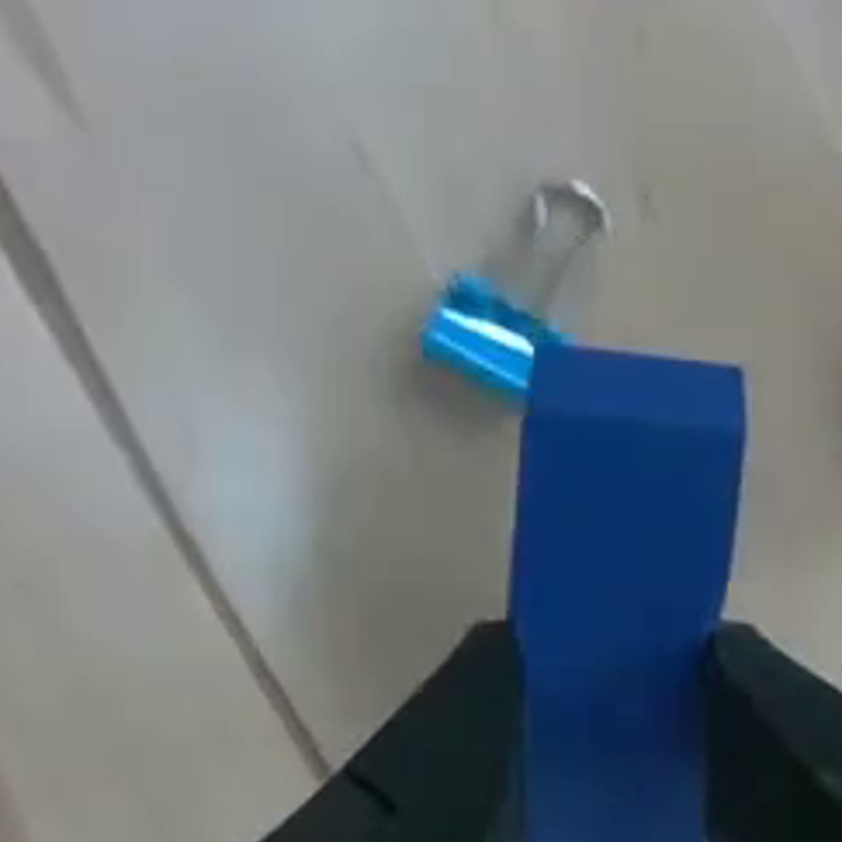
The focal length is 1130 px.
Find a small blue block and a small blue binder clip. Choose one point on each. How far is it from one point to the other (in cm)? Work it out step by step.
Small blue block: at (639, 417), depth ≈ 9.7 cm
Small blue binder clip: at (490, 330), depth ≈ 12.1 cm
Offset in the image plane ≈ 1.7 cm
Depth offset = 12.1 − 9.7 = 2.4 cm
Distance = √(offset in the image plane² + depth offset²) = √(1.7² + 2.4²) = 2.9 cm
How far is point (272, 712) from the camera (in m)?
0.130
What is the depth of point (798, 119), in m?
0.127
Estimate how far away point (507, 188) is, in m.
0.126
